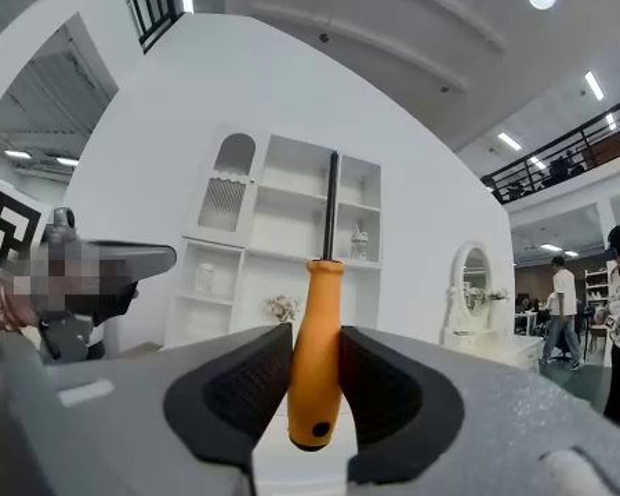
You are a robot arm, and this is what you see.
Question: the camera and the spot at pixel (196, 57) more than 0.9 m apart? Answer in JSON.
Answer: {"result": true}

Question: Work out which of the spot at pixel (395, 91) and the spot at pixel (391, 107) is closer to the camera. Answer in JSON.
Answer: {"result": "spot at pixel (391, 107)"}

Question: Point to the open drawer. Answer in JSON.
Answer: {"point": null}

